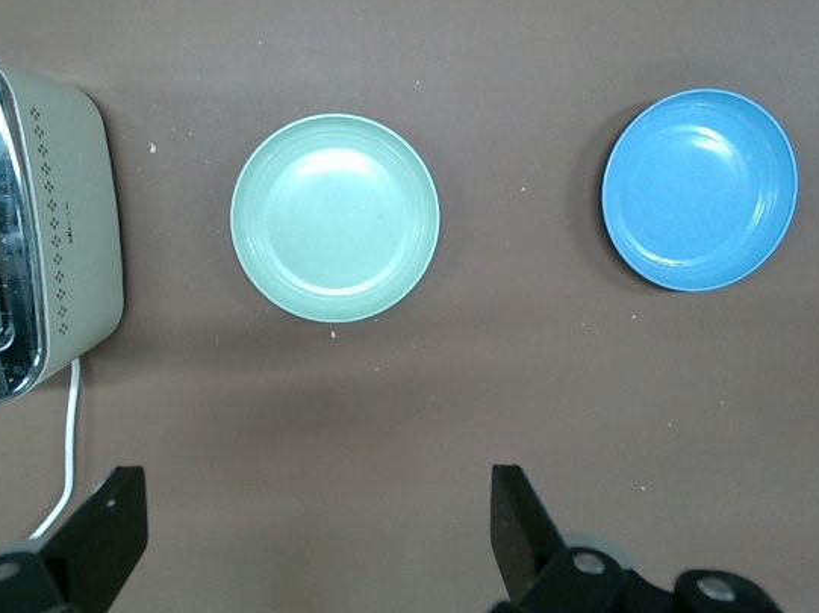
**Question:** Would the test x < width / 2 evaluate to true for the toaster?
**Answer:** Yes.

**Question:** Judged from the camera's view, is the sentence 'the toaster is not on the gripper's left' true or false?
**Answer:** False.

